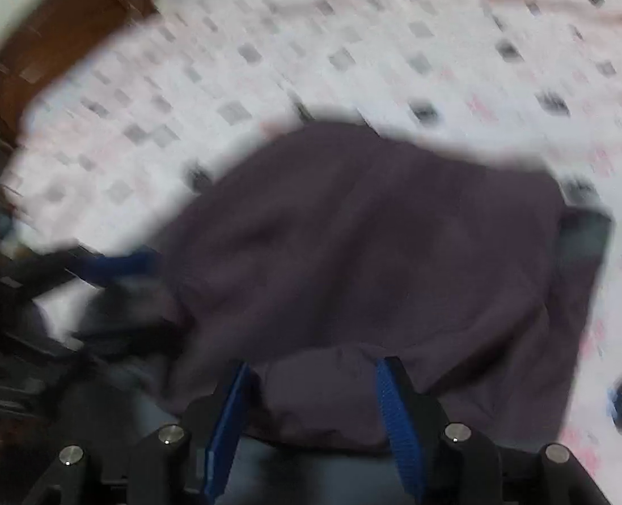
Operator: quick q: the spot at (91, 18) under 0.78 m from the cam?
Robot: no
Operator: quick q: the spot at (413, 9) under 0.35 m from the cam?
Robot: no
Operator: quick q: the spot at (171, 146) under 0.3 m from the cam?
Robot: no
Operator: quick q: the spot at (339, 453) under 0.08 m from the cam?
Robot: no
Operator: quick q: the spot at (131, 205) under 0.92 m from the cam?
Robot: yes
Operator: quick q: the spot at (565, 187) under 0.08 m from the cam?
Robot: no
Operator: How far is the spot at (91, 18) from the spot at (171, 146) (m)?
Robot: approx. 1.28 m
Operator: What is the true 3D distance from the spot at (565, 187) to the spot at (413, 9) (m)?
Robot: approx. 0.56 m
